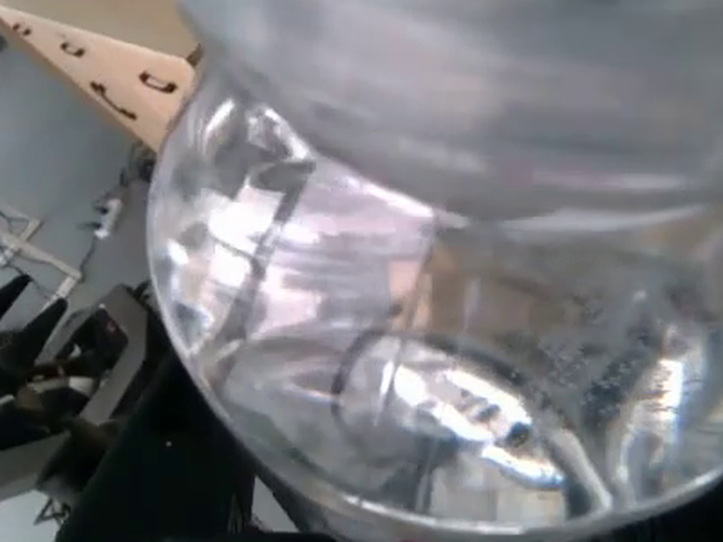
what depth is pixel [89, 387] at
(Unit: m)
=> 1.61m
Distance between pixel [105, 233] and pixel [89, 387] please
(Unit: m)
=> 0.76m
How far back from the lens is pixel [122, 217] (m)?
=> 2.18m
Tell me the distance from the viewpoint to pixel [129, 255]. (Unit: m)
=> 2.05m
